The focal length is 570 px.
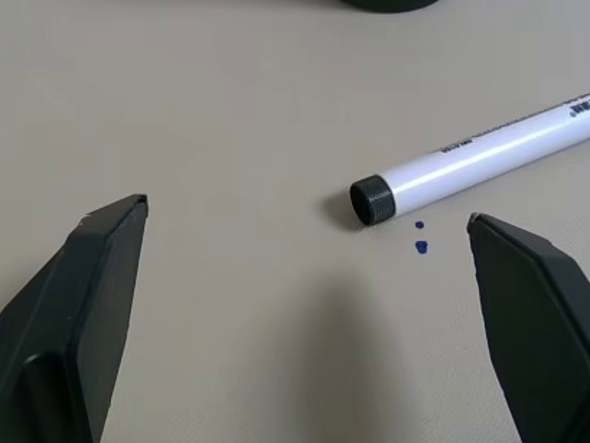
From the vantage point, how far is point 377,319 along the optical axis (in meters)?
0.157

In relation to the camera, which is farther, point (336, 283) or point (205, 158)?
point (205, 158)

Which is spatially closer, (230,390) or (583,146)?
(230,390)

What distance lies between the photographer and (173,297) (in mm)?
162

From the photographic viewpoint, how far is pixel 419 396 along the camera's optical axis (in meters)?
0.145

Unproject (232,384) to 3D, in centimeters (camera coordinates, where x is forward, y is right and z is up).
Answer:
(14.7, -1.6, -4.2)

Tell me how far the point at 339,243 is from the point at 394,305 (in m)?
0.025

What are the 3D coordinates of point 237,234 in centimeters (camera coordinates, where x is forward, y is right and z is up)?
(17.3, -1.8, -0.4)

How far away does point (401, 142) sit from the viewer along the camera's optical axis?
0.193 metres

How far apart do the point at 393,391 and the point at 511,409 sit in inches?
1.70

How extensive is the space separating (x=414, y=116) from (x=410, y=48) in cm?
3.7

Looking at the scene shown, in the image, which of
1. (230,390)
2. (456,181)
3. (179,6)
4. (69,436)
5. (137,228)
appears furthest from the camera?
(179,6)

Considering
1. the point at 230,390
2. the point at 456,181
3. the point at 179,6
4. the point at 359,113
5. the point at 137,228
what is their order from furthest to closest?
the point at 179,6, the point at 359,113, the point at 456,181, the point at 230,390, the point at 137,228

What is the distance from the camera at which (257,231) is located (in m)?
0.174

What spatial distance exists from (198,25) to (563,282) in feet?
0.609

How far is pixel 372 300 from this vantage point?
16.0 centimetres

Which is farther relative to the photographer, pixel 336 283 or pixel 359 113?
pixel 359 113

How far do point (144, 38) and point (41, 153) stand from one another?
0.226ft

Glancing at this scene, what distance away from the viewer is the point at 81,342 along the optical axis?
80 millimetres

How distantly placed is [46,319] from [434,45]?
185 mm

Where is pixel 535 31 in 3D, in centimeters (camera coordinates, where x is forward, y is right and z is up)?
(22.3, 9.3, 7.4)

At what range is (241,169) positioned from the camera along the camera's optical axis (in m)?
0.188

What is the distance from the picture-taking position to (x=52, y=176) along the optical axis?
0.188m
